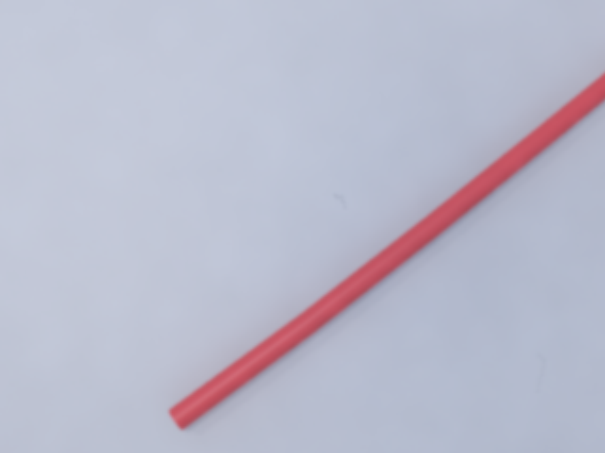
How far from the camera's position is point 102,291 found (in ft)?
0.627

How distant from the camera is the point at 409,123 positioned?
20.1 centimetres

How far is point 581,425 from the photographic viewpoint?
0.664ft

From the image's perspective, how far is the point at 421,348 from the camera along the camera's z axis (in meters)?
0.199

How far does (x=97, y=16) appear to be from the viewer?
19.4 cm

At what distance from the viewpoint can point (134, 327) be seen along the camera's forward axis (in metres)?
0.192
